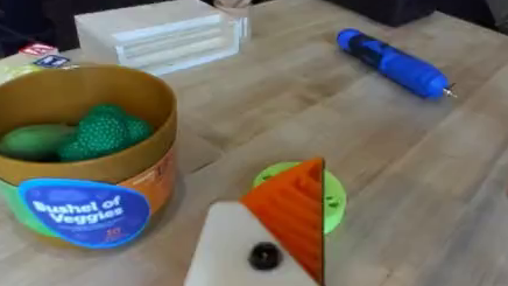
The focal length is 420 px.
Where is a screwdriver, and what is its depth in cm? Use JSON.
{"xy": [406, 69], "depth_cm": 61.2}
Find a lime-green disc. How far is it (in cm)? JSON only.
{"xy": [336, 197], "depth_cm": 39.0}
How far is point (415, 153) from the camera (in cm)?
50.2
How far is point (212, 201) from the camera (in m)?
0.40
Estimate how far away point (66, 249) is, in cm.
33.2
